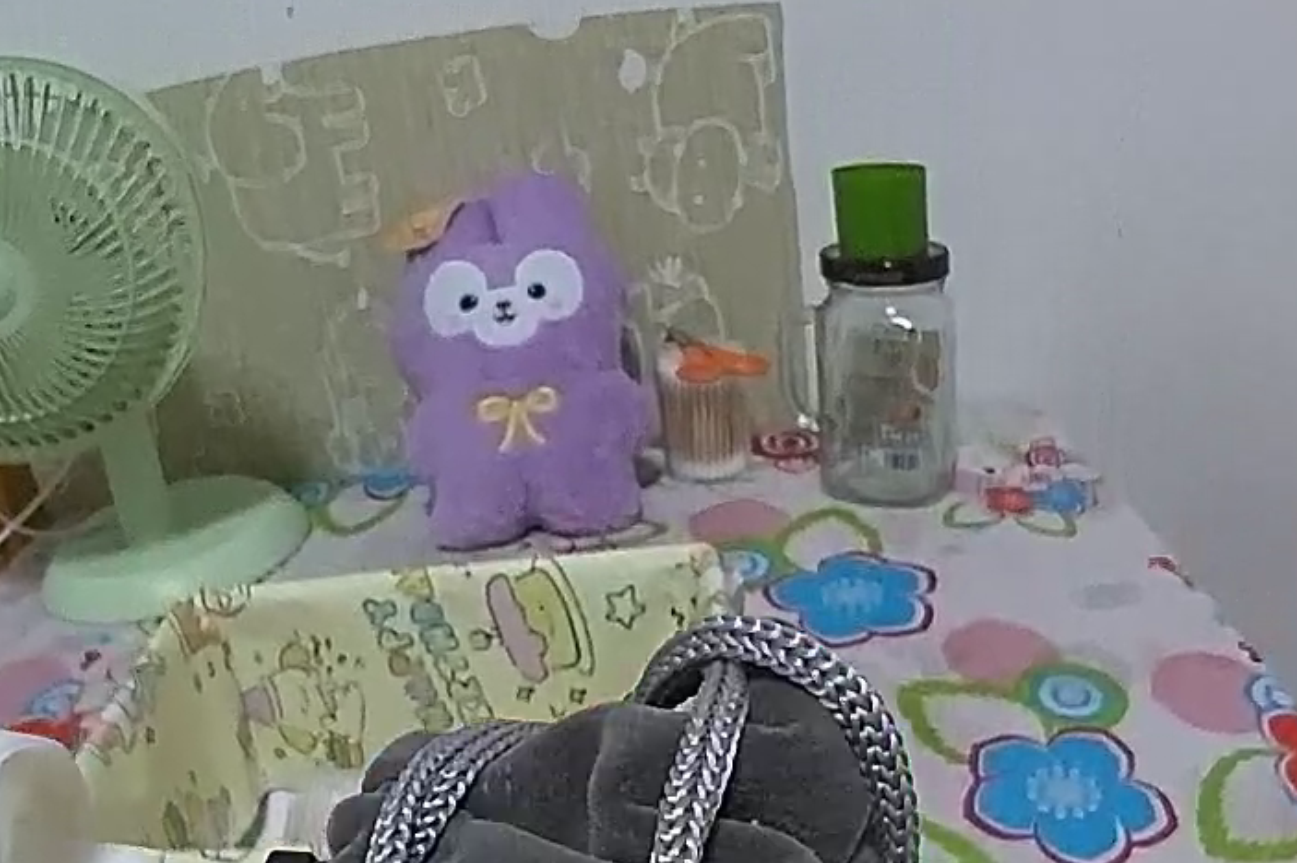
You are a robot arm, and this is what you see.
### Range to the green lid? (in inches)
Looks like 21.6 inches.

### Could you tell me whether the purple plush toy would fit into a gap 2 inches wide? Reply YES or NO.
NO.

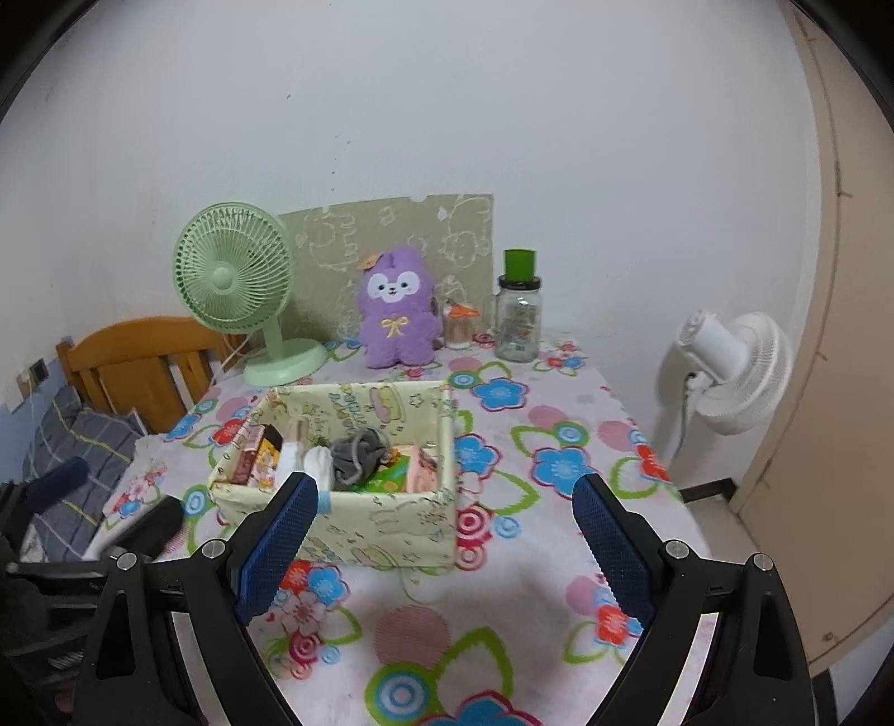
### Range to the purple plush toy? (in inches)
Looks like 22.0 inches.

